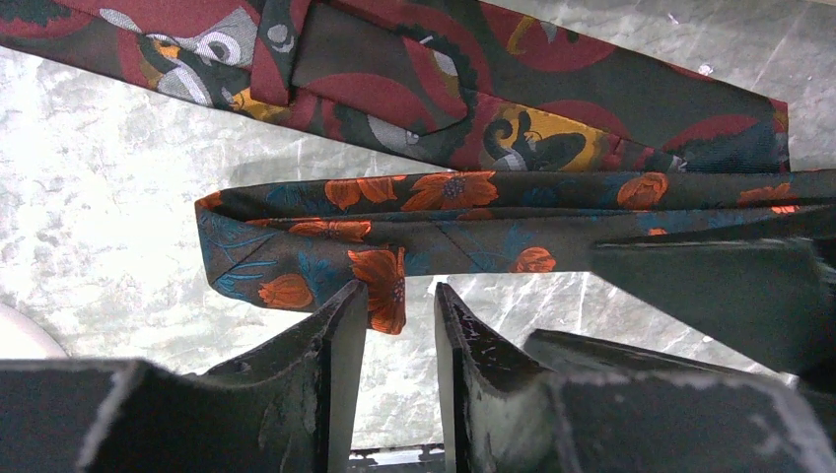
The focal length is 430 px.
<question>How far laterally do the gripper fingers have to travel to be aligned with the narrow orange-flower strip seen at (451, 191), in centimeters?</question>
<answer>right: 2.1 cm</answer>
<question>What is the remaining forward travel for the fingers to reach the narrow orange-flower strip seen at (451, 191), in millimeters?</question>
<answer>~58 mm</answer>
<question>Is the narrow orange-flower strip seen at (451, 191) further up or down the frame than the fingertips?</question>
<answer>up</answer>
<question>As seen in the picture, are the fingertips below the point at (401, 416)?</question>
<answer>no</answer>
